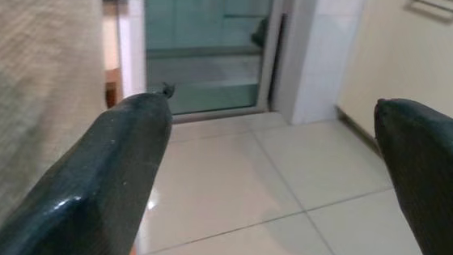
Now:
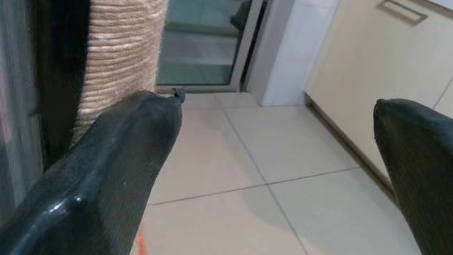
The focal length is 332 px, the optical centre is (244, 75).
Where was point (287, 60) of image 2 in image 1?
[314, 74]
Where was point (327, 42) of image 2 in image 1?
[354, 51]
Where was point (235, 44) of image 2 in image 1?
[259, 62]
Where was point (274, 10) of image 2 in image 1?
[294, 24]
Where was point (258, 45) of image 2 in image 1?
[282, 62]
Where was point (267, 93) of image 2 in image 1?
[296, 111]
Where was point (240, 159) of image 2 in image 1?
[274, 184]
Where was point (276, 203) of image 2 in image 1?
[316, 231]
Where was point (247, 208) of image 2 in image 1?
[285, 239]
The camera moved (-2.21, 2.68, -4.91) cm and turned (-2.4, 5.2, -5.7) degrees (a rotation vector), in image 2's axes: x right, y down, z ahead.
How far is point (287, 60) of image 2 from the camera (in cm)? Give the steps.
Same point in image 1: (314, 74)
Lens distortion: small
Corrected for the turn = (314, 74) rotated by (2.4, -5.2, 5.7) degrees = (284, 66)
Parallax in y = 66 − 60 = 6 px, too small to triangulate
Depth by eye ≈ 142.6 cm
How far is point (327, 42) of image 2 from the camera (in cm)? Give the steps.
Same point in image 1: (354, 51)
Lens distortion: small
Corrected for the turn = (354, 51) rotated by (2.4, -5.2, 5.7) degrees = (324, 47)
Parallax in y = 47 − 42 = 5 px, too small to triangulate
Depth by eye ≈ 144.2 cm
